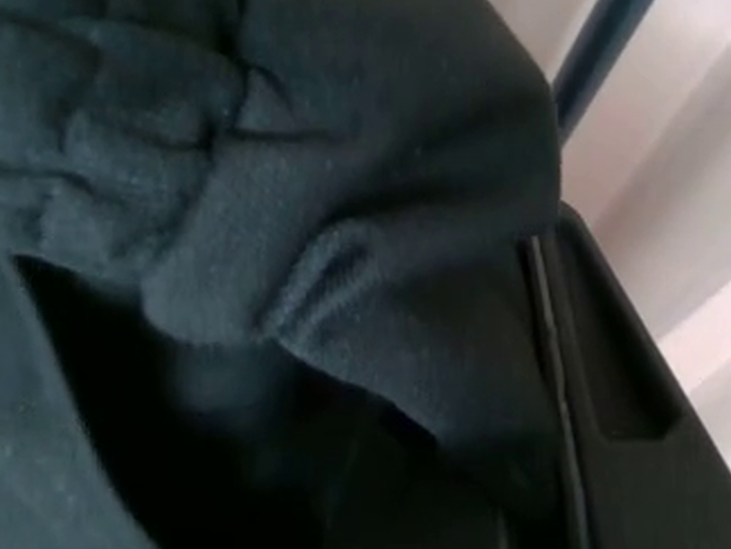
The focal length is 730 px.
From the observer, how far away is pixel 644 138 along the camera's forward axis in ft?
2.132

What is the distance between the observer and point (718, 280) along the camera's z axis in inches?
26.76

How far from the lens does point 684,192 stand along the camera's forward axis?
650mm

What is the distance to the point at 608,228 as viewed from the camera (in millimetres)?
733

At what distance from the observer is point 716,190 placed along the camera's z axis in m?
0.625

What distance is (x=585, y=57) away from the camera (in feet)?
0.964

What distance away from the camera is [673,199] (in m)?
0.663

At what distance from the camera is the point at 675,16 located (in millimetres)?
553

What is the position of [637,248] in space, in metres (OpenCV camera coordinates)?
(0.279, -0.027, 0.726)

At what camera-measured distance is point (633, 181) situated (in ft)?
2.254
